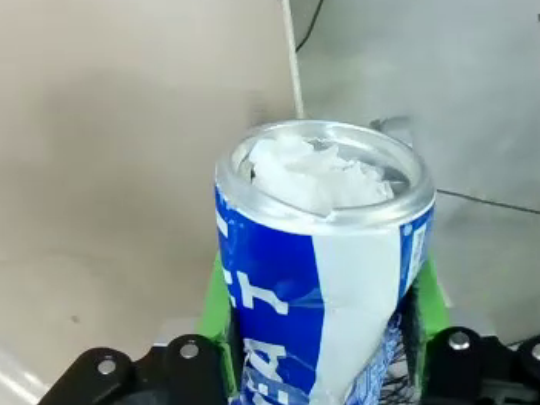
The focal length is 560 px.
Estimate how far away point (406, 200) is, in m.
0.12
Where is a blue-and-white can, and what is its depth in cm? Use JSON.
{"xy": [319, 282], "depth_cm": 11.3}
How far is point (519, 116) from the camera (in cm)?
117.8
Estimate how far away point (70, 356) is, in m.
0.20
